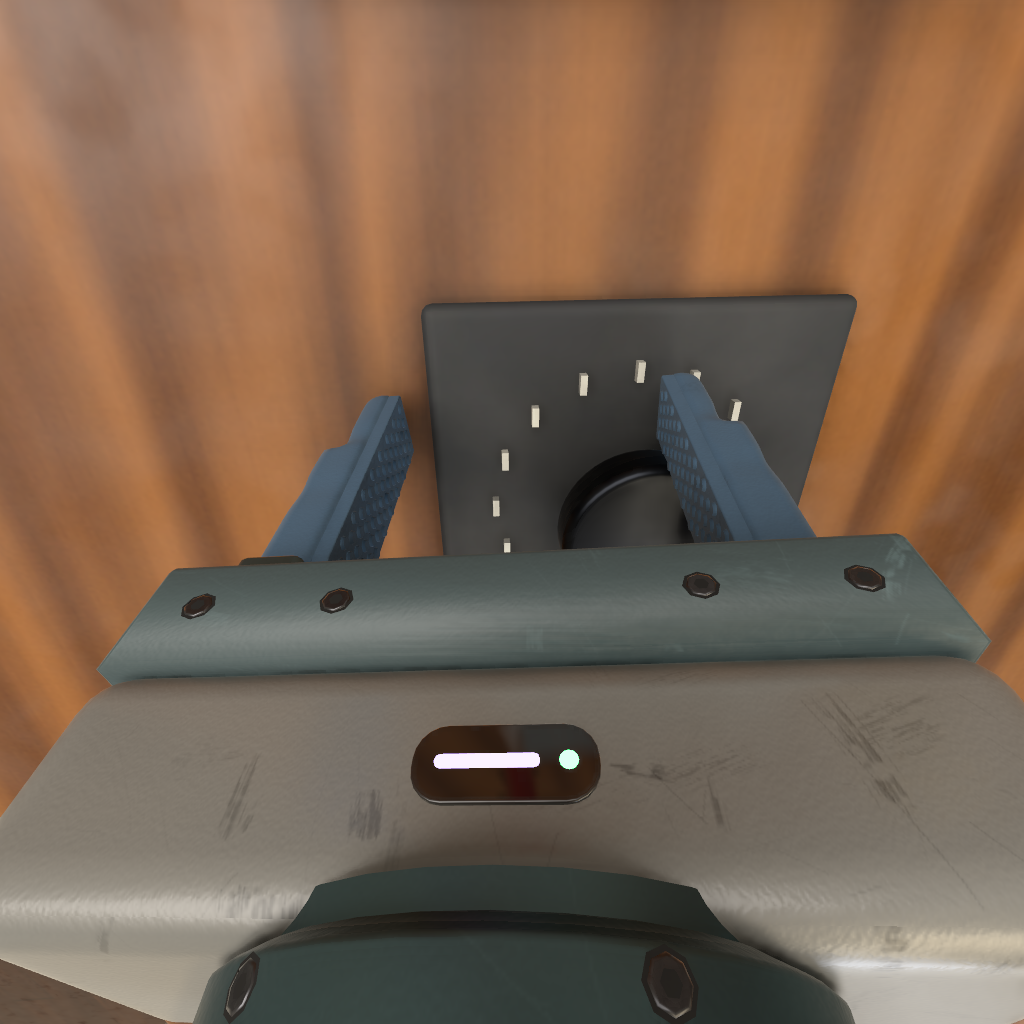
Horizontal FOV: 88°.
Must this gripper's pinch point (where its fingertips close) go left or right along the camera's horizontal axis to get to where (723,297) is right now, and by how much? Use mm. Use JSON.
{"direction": "right", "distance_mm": 57}

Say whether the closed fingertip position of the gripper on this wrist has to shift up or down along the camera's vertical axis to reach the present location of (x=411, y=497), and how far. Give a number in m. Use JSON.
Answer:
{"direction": "down", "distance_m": 0.024}

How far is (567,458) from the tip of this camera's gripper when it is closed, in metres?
0.023

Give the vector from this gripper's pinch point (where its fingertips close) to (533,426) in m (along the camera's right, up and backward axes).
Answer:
(0.001, -0.003, -0.005)

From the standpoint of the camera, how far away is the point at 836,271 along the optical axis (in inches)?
6.21

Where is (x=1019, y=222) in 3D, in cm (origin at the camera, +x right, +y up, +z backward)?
(14.7, 8.4, -15.4)

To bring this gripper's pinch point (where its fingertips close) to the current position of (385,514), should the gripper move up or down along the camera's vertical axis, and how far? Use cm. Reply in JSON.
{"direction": "down", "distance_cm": 3.0}

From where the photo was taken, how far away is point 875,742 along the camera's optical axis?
52 millimetres

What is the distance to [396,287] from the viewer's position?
15.3cm

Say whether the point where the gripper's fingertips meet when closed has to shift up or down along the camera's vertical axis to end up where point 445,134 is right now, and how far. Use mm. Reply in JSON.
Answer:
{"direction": "up", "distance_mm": 67}

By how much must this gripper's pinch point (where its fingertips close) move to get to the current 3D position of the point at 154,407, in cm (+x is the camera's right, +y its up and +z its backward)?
(-11.8, 0.3, -0.5)

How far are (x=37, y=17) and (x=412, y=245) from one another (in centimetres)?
9.3

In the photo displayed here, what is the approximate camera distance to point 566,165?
141 mm

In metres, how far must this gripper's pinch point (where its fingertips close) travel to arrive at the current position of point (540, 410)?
0.007

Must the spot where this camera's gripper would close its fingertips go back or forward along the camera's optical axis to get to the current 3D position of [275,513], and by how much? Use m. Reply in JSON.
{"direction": "forward", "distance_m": 0.026}

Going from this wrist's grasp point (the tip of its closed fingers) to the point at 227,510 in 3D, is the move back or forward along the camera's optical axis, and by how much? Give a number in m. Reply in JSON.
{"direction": "forward", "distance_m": 0.025}

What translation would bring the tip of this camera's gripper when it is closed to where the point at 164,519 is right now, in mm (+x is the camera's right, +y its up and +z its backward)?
(-128, -32, -25)

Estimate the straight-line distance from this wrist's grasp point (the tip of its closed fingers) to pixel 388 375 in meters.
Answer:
0.046

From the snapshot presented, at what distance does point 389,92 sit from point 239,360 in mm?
84

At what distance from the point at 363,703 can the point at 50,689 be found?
24.6cm
